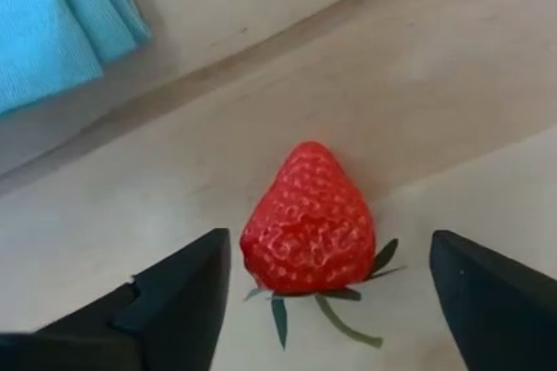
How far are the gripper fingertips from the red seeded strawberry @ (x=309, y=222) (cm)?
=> around 1.9 centimeters
